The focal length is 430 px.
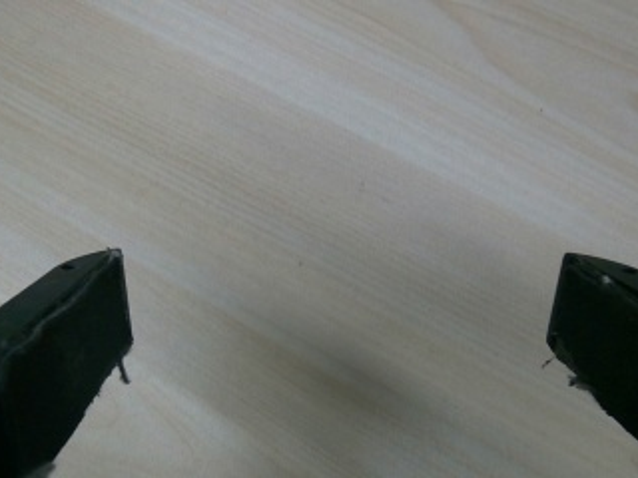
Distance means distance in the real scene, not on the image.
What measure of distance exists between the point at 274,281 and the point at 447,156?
0.257 ft

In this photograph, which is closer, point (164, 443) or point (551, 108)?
point (164, 443)

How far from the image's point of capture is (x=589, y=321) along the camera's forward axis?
0.273 ft

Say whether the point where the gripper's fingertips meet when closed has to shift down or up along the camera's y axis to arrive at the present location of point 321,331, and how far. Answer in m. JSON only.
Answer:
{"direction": "down", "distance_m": 0.025}

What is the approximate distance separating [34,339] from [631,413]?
0.097m

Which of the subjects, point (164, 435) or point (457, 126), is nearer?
point (164, 435)

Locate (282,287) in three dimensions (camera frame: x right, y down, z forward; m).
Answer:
(-0.013, 0.017, 0.149)

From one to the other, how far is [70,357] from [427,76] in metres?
0.154

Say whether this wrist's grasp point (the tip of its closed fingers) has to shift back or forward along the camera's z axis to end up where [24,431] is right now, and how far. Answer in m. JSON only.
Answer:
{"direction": "back", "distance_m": 0.054}

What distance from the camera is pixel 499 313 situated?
0.492ft

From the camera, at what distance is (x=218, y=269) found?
0.490 feet

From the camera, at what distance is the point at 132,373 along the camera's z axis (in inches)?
5.54

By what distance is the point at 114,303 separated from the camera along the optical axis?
8.2 cm

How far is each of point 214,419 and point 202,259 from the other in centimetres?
5.3

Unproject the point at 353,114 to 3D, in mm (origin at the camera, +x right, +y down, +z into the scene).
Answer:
(13, -47, 164)

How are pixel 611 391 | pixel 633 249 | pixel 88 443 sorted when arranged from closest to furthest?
1. pixel 611 391
2. pixel 88 443
3. pixel 633 249

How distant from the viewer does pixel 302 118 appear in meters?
0.163

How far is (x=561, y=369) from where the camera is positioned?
0.147m

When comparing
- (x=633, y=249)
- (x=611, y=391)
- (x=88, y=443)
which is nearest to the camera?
(x=611, y=391)

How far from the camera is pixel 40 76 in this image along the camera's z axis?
164mm

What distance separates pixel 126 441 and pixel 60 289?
0.292ft

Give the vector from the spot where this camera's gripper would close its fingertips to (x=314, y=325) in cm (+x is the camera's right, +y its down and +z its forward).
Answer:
(-0.5, 2.3, 3.4)

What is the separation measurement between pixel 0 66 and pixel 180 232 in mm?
102

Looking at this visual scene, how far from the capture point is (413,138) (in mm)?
163

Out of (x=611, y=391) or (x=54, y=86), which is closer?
(x=611, y=391)

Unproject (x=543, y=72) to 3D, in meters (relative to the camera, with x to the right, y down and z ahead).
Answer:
(0.087, -0.064, 0.171)

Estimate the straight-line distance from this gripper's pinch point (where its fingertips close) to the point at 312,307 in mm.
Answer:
39
